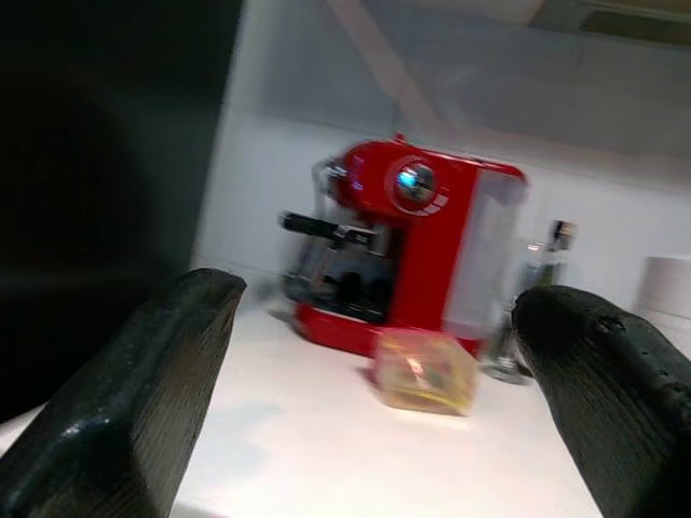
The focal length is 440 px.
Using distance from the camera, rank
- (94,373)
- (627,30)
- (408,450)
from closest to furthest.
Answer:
(94,373) < (408,450) < (627,30)

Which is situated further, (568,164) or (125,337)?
(568,164)

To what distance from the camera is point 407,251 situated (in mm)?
567

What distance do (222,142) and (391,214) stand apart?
432 millimetres

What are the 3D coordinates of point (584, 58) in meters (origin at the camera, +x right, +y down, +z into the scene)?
(0.443, -0.358, 0.801)

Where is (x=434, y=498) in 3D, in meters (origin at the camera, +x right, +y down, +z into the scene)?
(0.059, 0.162, 0.287)

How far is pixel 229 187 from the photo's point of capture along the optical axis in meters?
0.837

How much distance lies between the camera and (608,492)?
0.072 m

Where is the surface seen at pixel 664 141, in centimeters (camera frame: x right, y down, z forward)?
(58.7, -20.4, 79.7)

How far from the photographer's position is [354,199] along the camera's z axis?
569 mm

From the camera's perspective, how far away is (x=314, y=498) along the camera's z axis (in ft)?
0.853

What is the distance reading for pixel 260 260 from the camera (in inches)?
32.72

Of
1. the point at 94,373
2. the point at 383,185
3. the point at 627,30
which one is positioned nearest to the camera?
the point at 94,373

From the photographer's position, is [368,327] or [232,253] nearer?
[368,327]

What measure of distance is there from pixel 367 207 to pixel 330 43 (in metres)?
0.420

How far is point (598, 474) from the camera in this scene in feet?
0.245

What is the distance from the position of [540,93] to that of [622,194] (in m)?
0.239

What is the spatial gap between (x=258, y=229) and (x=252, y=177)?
10.0 centimetres

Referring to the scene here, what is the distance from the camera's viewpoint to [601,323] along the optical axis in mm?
74

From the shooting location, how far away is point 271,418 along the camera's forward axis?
343 mm

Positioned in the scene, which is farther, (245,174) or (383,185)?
(245,174)

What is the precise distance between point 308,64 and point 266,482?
74.6cm

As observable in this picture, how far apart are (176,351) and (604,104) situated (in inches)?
36.95
